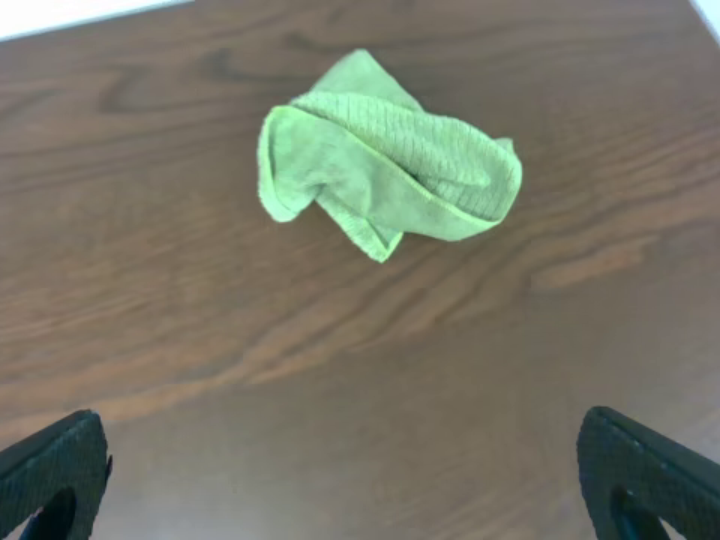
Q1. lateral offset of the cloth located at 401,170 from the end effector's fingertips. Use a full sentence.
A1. To line the gripper up with the cloth located at 401,170, it needs to move 5 centimeters to the right.

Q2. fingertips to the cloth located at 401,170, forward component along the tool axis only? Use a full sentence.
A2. In the gripper's forward direction, the gap from the tips to the cloth located at 401,170 measures 29 centimeters.

